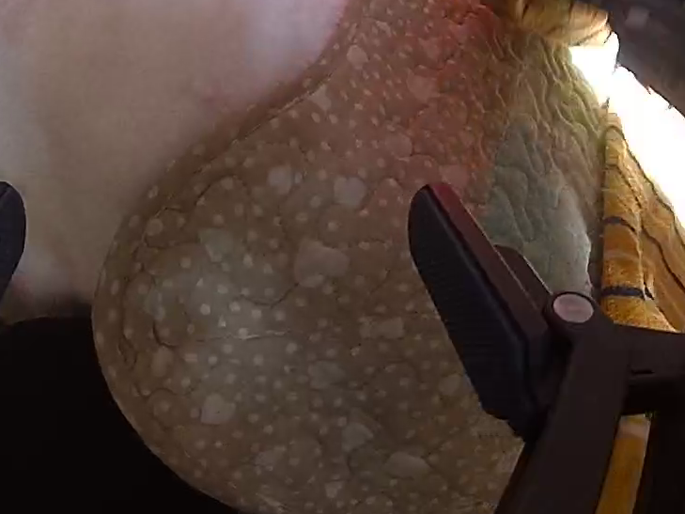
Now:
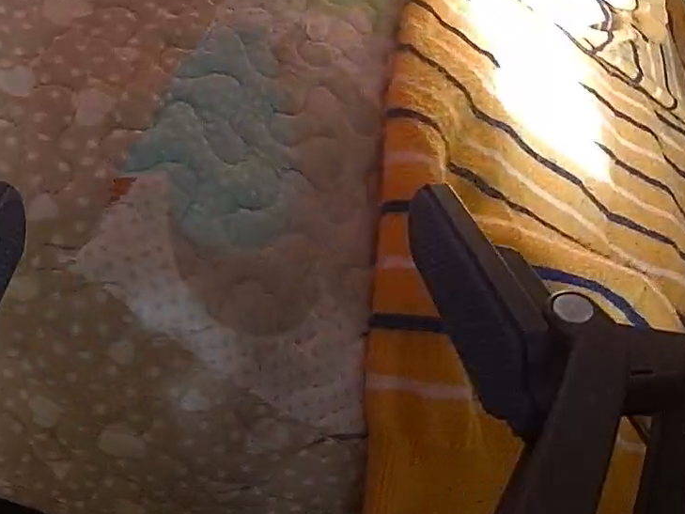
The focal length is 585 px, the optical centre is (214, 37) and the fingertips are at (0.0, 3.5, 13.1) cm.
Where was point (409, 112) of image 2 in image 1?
[622, 220]
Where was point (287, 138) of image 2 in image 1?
[553, 227]
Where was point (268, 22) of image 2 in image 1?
[534, 128]
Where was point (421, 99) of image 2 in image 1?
[627, 211]
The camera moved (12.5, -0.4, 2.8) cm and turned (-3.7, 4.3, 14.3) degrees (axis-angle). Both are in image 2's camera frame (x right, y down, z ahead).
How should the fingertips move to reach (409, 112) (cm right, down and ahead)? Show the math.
In image 1: (622, 220)
Lens distortion: too large to triangulate
Depth ≈ 22.3 cm
Right of the camera ≈ 7.8 cm
Down from the camera ≈ 3.0 cm
From the fingertips = (right, down, depth) - fingertips = (7.8, 3.0, 22.3) - (0.0, 3.5, 13.1) = (7.8, -0.5, 9.2) cm
Between the fingers? no
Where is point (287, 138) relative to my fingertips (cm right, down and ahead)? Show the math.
In image 1: (553, 227)
Lens distortion: too large to triangulate
Depth ≈ 21.1 cm
Right of the camera = (x - centre x) * depth / focal length = (287 - 214) * 21.1 / 585 = 2.6 cm
Down from the camera = (y - centre y) * depth / focal length = (138 - 37) * 21.1 / 585 = 3.6 cm
From the fingertips = (right, down, depth) - fingertips = (2.6, 3.6, 21.1) - (0.0, 3.5, 13.1) = (2.6, 0.1, 8.0) cm
Between the fingers? no
